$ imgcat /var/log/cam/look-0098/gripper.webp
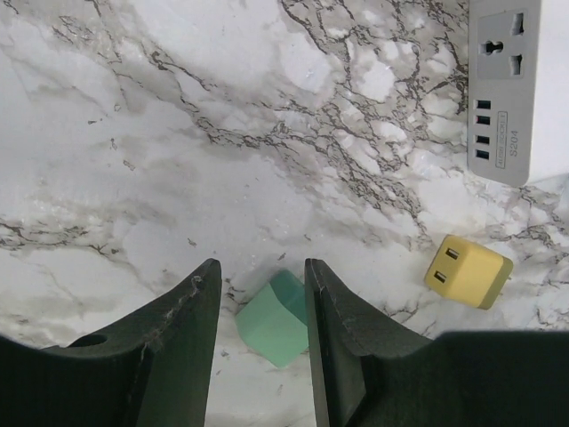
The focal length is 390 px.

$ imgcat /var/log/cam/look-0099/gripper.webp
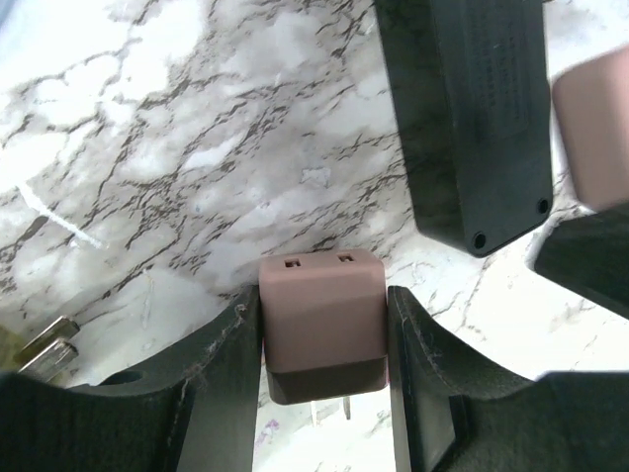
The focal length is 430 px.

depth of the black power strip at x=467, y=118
Around 0.140 meters.
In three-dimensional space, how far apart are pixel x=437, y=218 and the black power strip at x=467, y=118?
Approximately 0.040 meters.
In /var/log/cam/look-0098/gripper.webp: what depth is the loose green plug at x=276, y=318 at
About 0.224 meters.
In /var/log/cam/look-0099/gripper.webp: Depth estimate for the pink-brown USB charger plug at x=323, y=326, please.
Approximately 0.133 meters.
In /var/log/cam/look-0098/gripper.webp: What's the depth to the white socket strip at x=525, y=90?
Roughly 0.203 meters.
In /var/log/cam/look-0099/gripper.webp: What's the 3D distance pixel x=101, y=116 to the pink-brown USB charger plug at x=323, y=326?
roughly 0.087 meters
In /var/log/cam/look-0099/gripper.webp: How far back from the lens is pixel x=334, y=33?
The camera is 0.146 meters from pixel x=334, y=33.
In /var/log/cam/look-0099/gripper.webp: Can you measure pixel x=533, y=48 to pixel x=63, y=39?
My estimate is 0.145 meters.
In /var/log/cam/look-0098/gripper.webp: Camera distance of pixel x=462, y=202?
Roughly 0.269 meters from the viewpoint.
